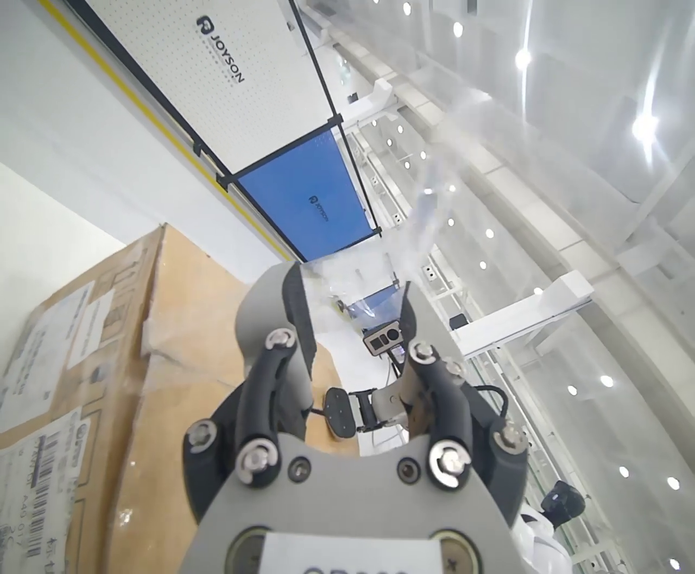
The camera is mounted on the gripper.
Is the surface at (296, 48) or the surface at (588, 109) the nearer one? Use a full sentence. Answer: Between the surface at (588, 109) and the surface at (296, 48), the nearer to the camera turns out to be the surface at (296, 48).
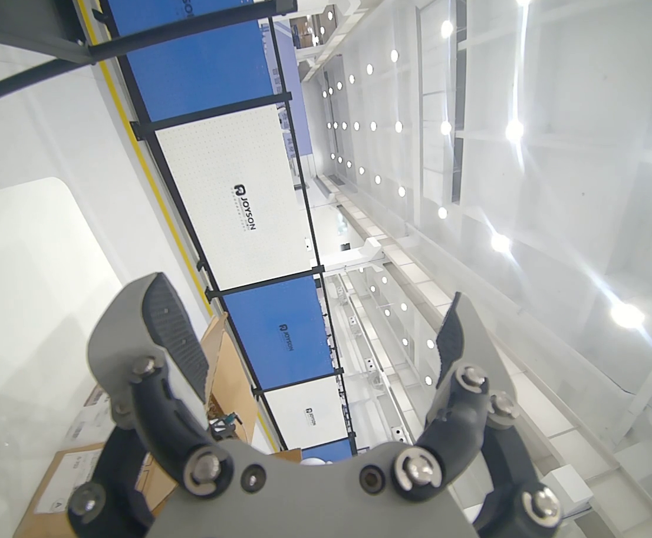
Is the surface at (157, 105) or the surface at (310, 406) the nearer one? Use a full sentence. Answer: Between the surface at (310, 406) and the surface at (157, 105), the nearer to the camera turns out to be the surface at (157, 105).
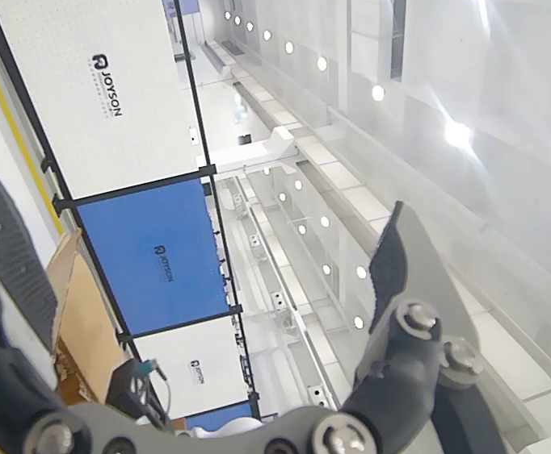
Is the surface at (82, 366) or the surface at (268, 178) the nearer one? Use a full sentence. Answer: Between the surface at (268, 178) and the surface at (82, 366), the nearer to the camera turns out to be the surface at (82, 366).
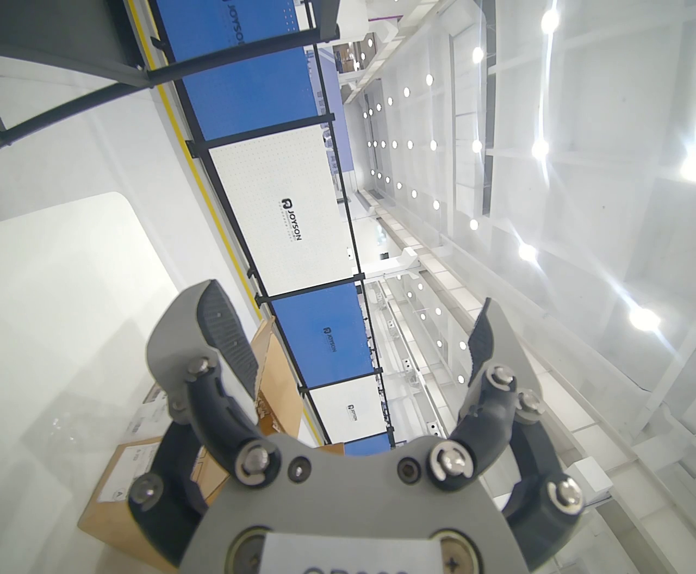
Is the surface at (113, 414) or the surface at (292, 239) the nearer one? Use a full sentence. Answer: Between the surface at (292, 239) and the surface at (113, 414), the nearer to the camera turns out to be the surface at (113, 414).
